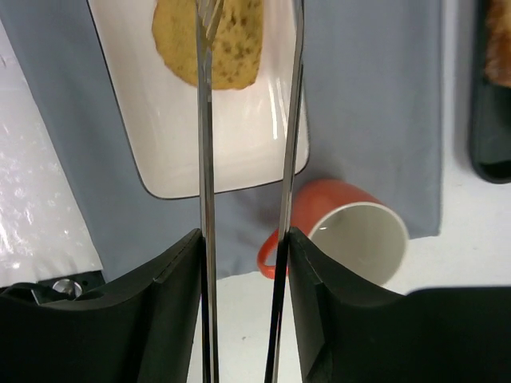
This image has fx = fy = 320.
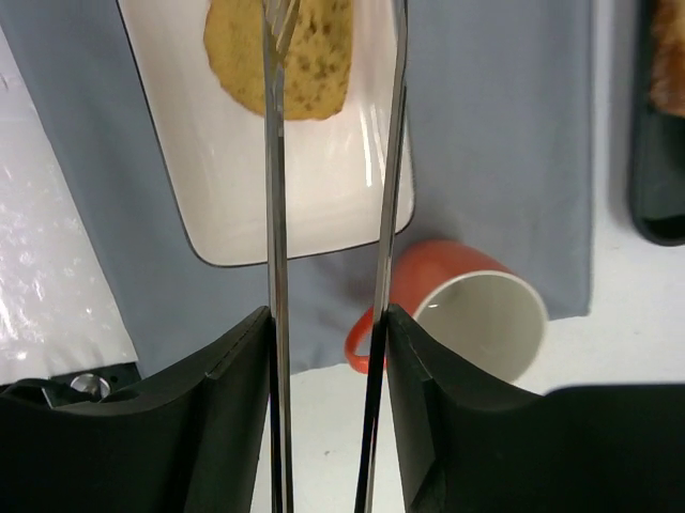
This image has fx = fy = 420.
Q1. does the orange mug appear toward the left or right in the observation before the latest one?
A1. right

